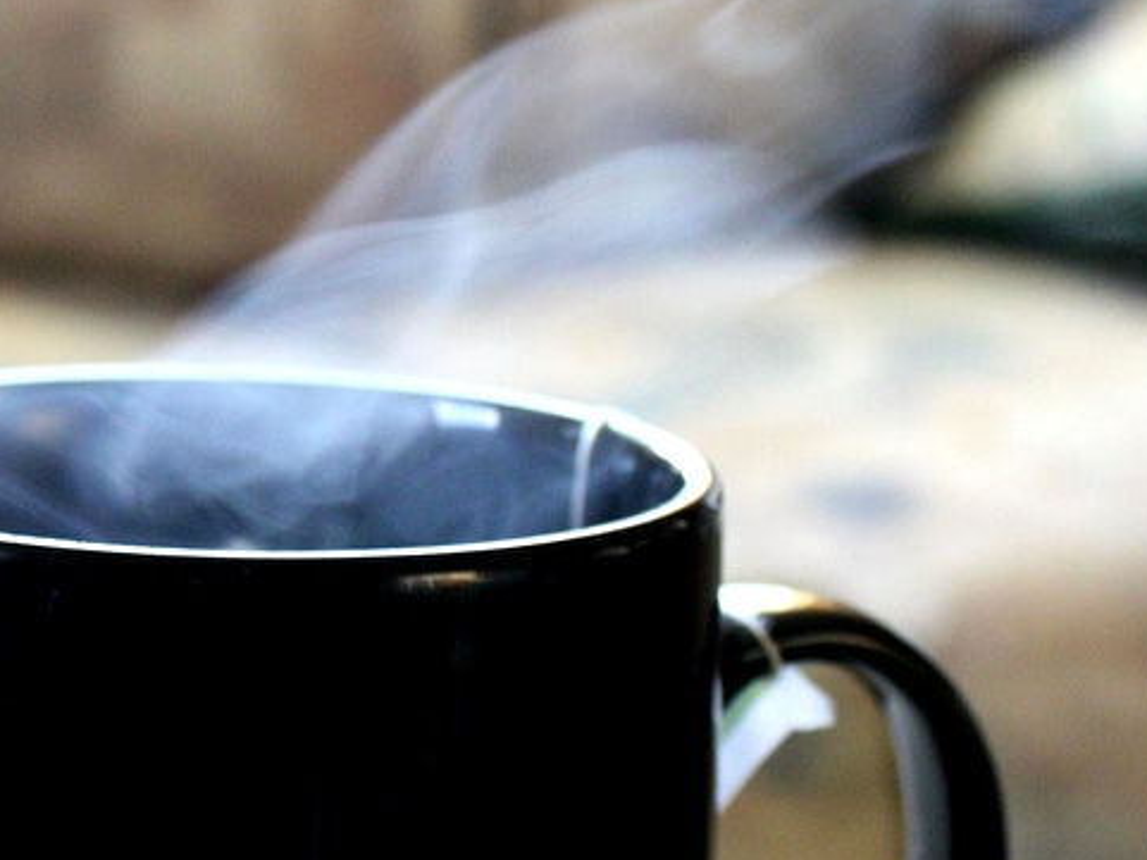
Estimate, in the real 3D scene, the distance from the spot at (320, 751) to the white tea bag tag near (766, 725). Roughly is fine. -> 7 centimeters
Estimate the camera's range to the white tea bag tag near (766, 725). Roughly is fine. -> 42 centimeters
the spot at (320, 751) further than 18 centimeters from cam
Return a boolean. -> True
